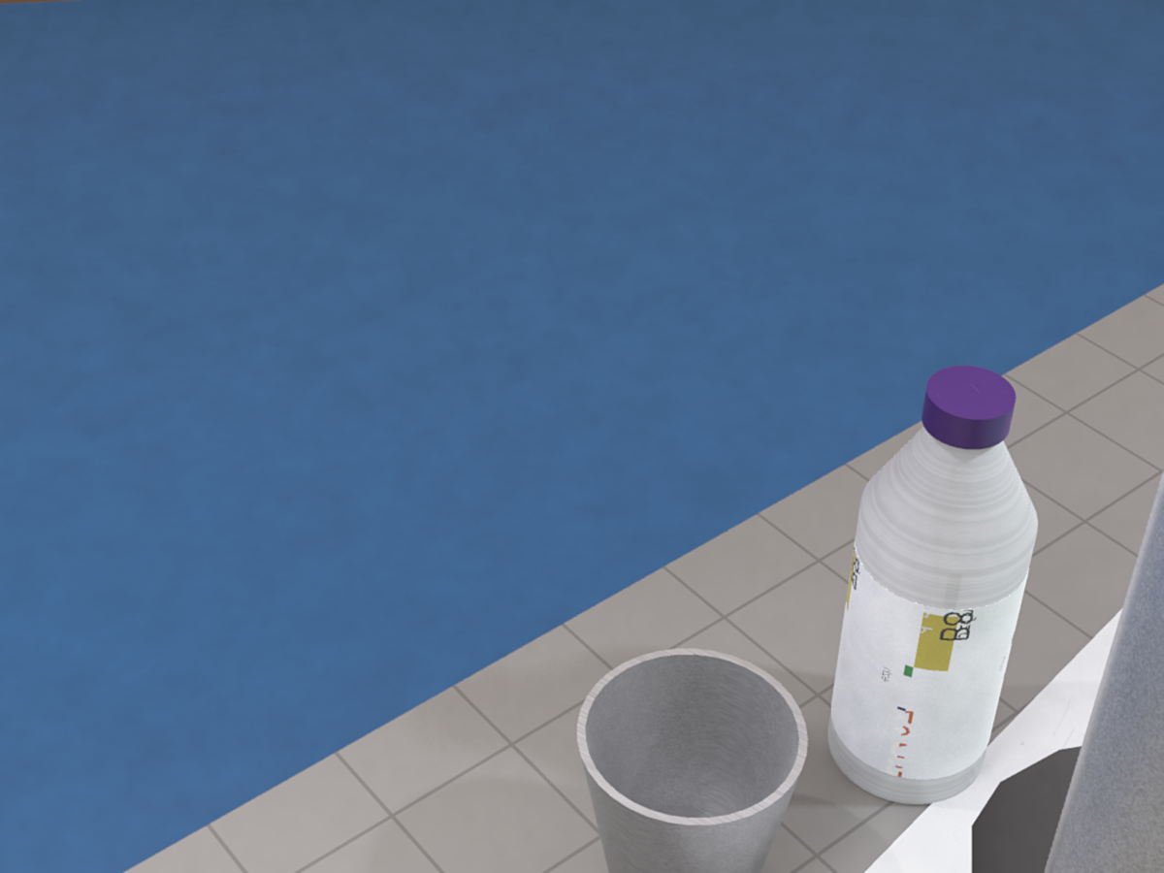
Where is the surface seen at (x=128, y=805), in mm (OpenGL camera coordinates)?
(-381, -310, -1452)

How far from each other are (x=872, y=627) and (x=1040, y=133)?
184.9 cm

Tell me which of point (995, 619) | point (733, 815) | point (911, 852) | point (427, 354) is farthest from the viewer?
point (427, 354)

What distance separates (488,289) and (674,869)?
149.0 centimetres

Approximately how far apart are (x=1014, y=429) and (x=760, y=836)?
334mm

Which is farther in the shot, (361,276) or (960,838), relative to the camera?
(361,276)

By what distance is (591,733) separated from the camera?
0.62 metres

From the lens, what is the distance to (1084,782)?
0.37 metres

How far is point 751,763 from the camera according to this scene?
64.4 centimetres

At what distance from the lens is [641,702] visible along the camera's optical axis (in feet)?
2.10

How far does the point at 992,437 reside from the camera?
58.1 cm

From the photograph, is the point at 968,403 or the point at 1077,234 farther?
the point at 1077,234

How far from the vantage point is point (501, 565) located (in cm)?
168.0

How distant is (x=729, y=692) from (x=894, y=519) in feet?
0.30

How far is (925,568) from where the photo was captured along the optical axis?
59.8 cm

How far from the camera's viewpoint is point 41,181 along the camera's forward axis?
7.318 feet

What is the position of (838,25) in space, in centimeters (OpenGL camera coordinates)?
(38.4, 61.5, -258.9)

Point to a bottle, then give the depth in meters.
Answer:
[933, 598], 0.605 meters
